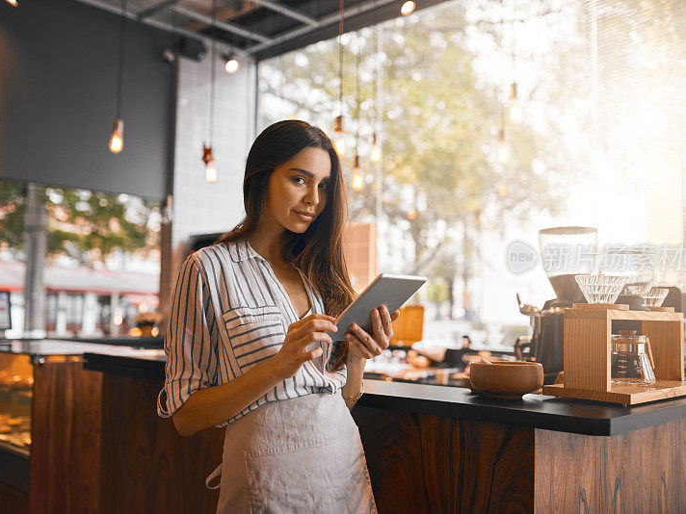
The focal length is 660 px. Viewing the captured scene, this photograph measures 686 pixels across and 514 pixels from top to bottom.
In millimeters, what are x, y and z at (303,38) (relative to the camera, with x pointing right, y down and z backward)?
(-384, -2145, -6520)

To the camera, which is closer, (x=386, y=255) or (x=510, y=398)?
(x=510, y=398)

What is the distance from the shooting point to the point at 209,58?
6775 mm

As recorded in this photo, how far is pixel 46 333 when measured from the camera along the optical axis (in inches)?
223

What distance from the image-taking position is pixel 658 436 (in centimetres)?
194

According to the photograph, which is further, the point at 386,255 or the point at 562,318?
the point at 386,255

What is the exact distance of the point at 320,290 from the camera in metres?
1.68

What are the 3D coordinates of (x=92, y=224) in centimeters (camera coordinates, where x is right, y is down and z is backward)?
(-231, -30, -607)

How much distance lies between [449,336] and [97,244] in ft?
11.4

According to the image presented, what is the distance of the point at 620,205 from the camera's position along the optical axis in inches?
177

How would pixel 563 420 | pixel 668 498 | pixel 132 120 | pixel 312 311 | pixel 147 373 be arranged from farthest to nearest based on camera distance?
pixel 132 120 > pixel 147 373 > pixel 668 498 > pixel 312 311 > pixel 563 420

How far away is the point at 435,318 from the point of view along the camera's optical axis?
22.4ft

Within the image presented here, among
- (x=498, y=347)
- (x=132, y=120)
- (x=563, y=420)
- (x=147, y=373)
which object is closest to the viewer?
(x=563, y=420)

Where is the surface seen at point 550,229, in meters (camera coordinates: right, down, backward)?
(0.71, -0.09, -2.27)

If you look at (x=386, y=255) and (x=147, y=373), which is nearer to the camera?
(x=147, y=373)

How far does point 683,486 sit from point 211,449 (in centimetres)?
151

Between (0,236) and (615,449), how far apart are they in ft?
16.8

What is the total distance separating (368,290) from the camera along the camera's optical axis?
131 cm

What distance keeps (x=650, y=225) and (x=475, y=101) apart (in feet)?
10.4

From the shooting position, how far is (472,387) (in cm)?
166

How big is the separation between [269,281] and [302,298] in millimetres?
120

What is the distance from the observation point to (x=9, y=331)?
17.8 feet

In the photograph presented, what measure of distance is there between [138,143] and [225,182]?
983 mm
